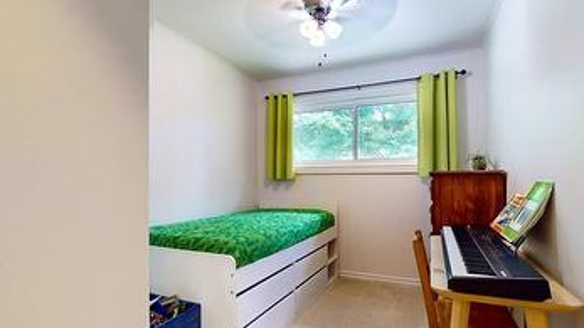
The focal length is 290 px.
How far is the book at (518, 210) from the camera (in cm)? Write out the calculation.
Opposite edges: (550, 181), (504, 242)
Actual size ≈ 35.4 cm
Apparent size = √((550 - 504)² + (242 - 181)²) = 76 px
Distance from the camera = focal length · actual size / apparent size = 290 · 35.4 / 76 = 135.1 cm
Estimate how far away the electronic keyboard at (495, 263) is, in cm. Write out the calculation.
Opposite edges: (444, 269), (548, 281)
Actual size ≈ 36.7 cm
Apparent size = √((548 - 444)² + (281 - 269)²) = 105 px
Distance from the camera = focal length · actual size / apparent size = 290 · 36.7 / 105 = 101.4 cm
